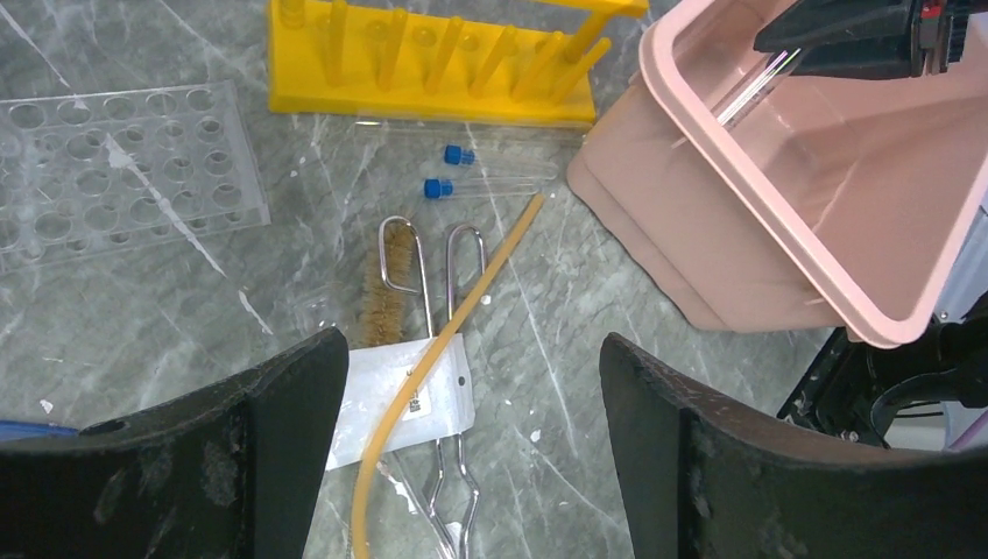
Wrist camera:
Quick check: fingertips to the white packet at column 368, row 391, along the approach axis, how far? Reply in plain English.
Answer: The white packet at column 368, row 391: 45 millimeters.
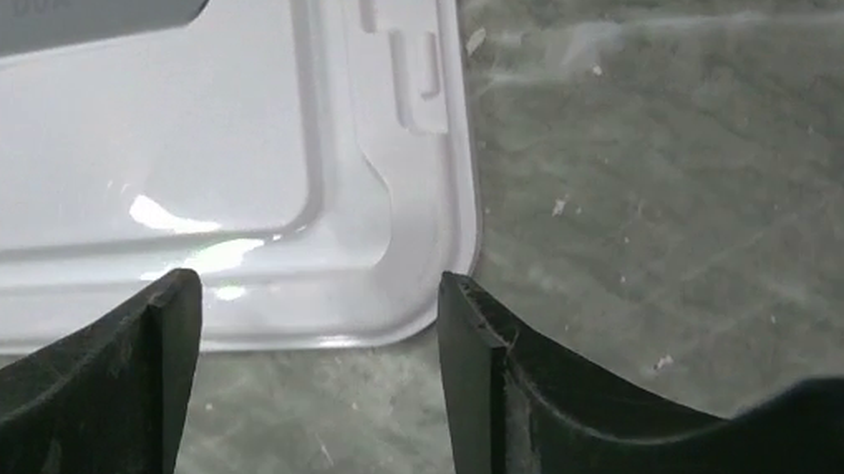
Quick check: fingertips to the white lid at column 45, row 138, along the approach axis, how far? Reply in plain English.
Answer: The white lid at column 45, row 138: 72 millimeters.
